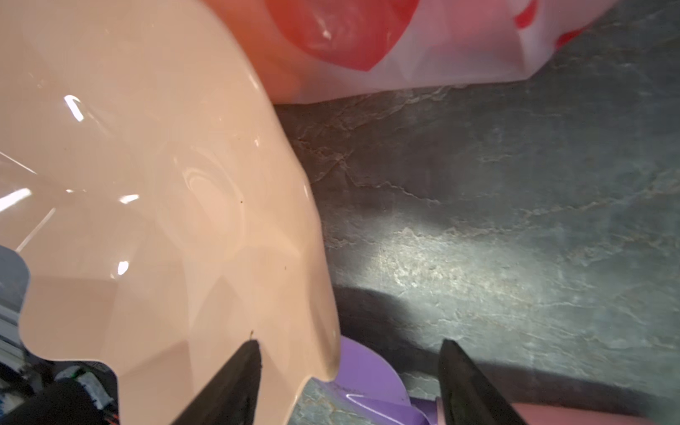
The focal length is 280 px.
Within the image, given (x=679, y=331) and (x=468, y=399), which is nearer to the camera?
(x=468, y=399)

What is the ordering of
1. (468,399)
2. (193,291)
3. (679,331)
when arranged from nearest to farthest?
1. (468,399)
2. (679,331)
3. (193,291)

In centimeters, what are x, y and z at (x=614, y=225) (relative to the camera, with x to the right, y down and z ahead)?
(12.4, 0.5, 12.4)

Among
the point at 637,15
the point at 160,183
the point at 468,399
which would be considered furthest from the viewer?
the point at 160,183

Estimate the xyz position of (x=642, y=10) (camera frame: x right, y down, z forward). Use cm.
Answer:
(11.8, -7.4, 10.2)

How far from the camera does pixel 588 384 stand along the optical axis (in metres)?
0.145

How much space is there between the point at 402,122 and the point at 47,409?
347 millimetres

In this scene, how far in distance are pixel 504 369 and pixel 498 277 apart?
0.052 metres

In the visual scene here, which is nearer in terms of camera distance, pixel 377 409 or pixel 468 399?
pixel 468 399

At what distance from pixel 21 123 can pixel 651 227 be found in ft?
1.045

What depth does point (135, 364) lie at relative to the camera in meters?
0.206

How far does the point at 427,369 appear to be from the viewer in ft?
0.568

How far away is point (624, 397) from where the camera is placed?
14.1 centimetres

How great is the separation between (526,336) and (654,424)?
0.205 feet

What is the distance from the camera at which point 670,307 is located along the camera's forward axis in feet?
0.409

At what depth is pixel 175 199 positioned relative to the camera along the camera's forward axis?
179 mm

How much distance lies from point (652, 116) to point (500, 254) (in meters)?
0.080

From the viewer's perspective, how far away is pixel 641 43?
0.105 meters

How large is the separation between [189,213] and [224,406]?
134 millimetres

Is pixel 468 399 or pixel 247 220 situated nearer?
pixel 468 399

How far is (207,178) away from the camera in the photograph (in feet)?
0.534

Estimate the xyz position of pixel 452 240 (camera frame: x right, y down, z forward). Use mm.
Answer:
(60, 13, 149)

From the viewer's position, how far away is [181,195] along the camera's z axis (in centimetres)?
17.6
